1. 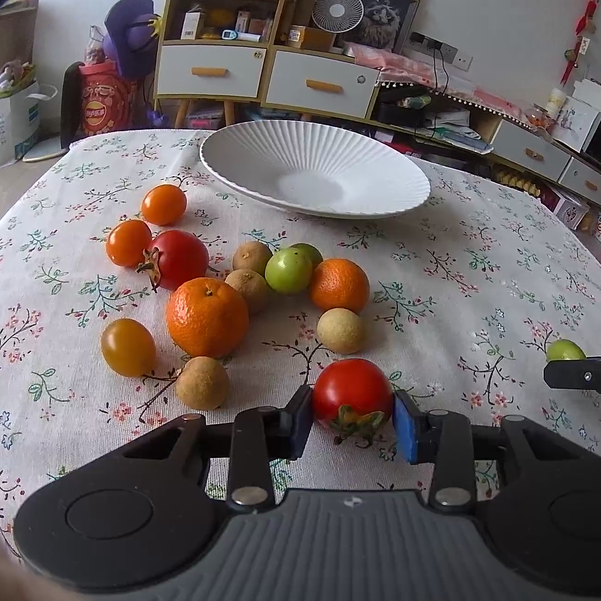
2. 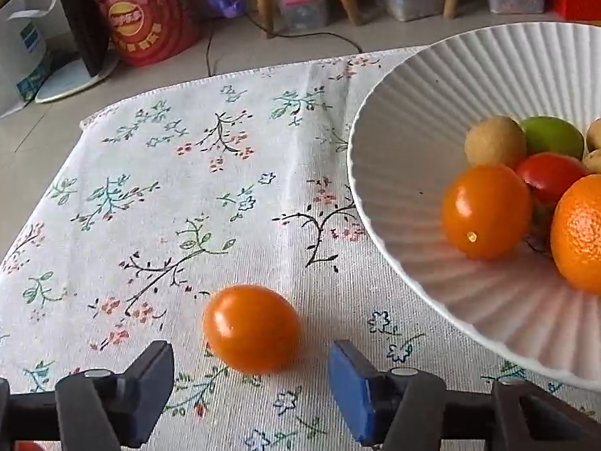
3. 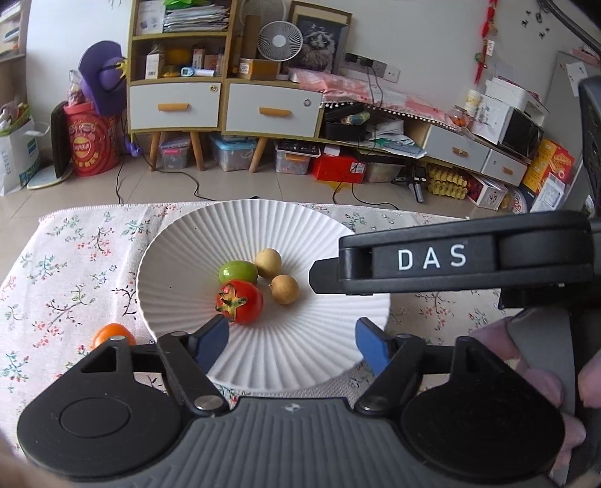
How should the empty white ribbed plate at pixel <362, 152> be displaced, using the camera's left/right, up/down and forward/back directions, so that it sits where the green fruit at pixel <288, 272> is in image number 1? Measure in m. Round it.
0.05 meters to the left, 0.16 meters down, 0.17 meters back

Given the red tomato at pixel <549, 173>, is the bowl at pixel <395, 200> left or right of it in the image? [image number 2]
left

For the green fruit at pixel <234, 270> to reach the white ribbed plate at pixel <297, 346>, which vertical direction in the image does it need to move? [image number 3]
down

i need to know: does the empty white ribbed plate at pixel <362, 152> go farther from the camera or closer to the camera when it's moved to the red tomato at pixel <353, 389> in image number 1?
closer

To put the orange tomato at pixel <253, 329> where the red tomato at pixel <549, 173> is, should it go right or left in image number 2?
right

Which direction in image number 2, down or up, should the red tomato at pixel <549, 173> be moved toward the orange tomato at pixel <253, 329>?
down

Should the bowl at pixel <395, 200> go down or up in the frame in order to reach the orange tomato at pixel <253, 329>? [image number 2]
down

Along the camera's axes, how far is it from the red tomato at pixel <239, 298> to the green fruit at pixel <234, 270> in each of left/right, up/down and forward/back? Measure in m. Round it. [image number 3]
0.01 meters to the left, 0.02 meters up, 0.03 meters forward

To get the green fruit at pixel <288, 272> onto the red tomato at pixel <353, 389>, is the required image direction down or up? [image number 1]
down

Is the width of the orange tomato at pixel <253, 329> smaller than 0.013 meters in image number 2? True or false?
false

